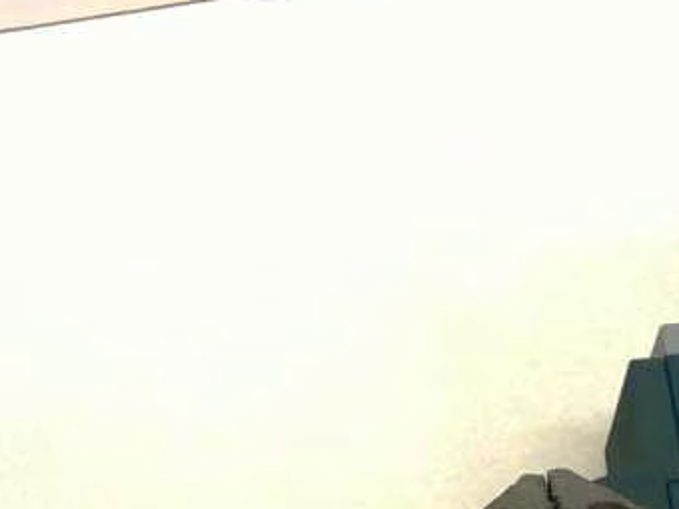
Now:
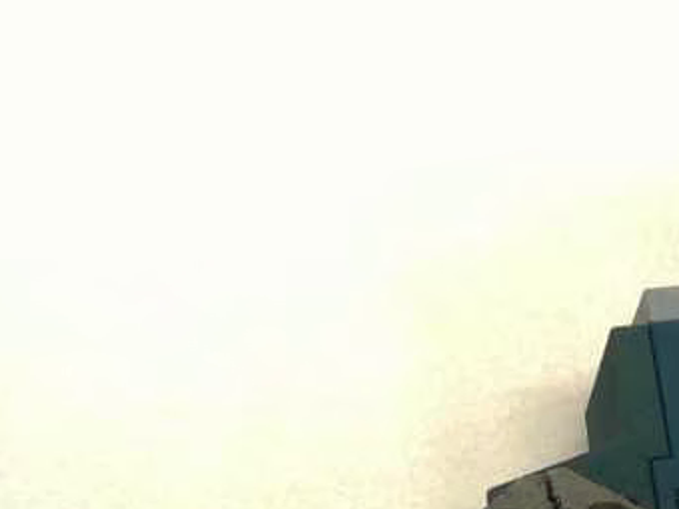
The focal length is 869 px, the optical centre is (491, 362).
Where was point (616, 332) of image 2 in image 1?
[633, 364]
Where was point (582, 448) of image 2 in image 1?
[600, 475]
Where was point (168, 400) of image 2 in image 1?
[206, 435]
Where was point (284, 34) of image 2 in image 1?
[321, 98]
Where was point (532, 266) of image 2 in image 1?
[553, 312]
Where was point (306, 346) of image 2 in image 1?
[338, 385]
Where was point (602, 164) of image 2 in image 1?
[619, 218]
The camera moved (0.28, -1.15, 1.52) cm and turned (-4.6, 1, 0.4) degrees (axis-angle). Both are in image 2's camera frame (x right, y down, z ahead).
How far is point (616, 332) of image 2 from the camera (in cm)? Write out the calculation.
Same point in image 1: (633, 364)
Lens distortion: small
With the camera's turn undone = (633, 364) rotated by (4.6, -1, -0.4) degrees = (618, 293)
Shift in y = 293 − 332 = -39 px
Pixels from centre = 293 − 362 = -69 px
Depth = (focal length × move down − pixels from centre × move ahead) / shift = (869 × (-1.15) − (-69) × 1.52) / (-39) = (-999.35 − (-104.88)) / (-39) = -894.47 / (-39) = 22.9 cm
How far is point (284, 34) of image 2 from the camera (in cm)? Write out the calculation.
Same point in image 1: (321, 98)
Lens distortion: small
With the camera's turn undone = (321, 98) rotated by (4.6, -1, -0.4) degrees = (298, 20)
Shift in x = 298 − 284 = 14 px
Pixels from centre = 298 − 491 = -193 px
Depth = (focal length × move right − pixels from centre × move ahead) / shift = (869 × 0.28 − (-193) × 1.52) / 14 = (243.32 − (-293.36)) / 14 = 536.68 / 14 = 38.3 cm
